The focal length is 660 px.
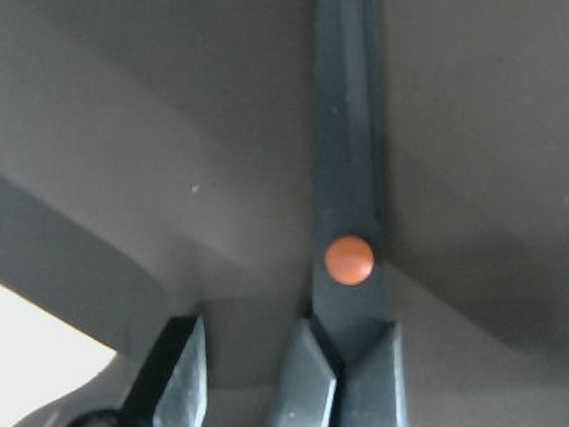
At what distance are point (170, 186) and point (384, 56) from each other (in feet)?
0.171

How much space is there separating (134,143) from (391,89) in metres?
0.054

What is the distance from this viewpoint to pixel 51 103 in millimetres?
138

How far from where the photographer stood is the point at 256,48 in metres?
0.131

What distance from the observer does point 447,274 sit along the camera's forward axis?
5.57 inches

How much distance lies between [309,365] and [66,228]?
0.196 feet

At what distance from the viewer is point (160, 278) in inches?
5.79

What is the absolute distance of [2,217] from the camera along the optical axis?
14.6cm

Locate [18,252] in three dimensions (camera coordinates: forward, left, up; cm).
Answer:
(14.8, 5.7, -0.8)

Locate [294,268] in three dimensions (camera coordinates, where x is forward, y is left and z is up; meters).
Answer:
(0.144, -0.002, -0.012)

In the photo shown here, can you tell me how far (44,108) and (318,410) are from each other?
0.085m

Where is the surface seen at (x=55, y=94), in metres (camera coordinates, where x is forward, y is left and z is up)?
(0.138, 0.047, 0.024)

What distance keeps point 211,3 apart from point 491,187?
0.225 ft

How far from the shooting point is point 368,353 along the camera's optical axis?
143 millimetres

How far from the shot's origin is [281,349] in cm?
14.9

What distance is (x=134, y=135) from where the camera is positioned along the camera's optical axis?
5.46 inches

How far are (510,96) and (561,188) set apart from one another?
0.075ft

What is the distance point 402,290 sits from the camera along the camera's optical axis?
143mm
